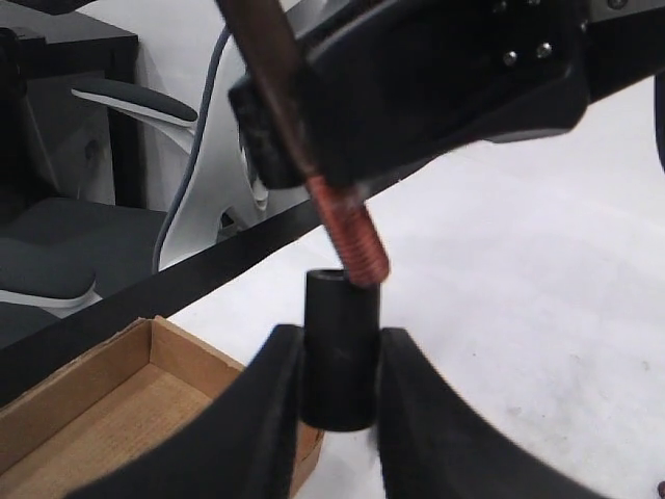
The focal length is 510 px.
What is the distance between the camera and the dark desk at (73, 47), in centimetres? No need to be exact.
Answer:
105 cm from the camera.
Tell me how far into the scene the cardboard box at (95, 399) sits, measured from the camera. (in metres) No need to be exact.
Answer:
0.35 m from the camera.
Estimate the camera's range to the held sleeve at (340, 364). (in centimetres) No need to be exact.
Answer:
Approximately 11 cm.
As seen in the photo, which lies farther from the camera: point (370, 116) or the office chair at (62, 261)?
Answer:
It would be the office chair at (62, 261).
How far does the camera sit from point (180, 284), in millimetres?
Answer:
462 mm.
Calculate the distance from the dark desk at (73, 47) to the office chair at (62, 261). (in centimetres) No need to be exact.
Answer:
About 66 cm apart.
